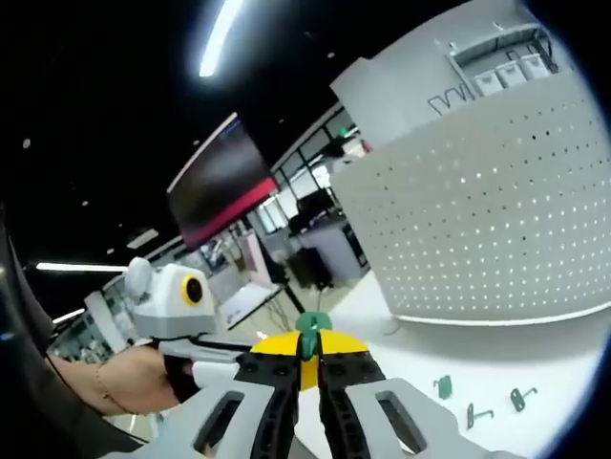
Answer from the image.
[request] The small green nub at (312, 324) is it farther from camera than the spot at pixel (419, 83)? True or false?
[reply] false
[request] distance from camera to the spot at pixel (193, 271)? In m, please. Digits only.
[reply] 0.160
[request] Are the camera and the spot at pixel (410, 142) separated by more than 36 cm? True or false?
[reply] false
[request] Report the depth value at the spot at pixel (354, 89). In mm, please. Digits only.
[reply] 2281
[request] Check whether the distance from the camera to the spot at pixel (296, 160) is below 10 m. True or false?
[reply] true
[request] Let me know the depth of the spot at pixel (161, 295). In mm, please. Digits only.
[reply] 125
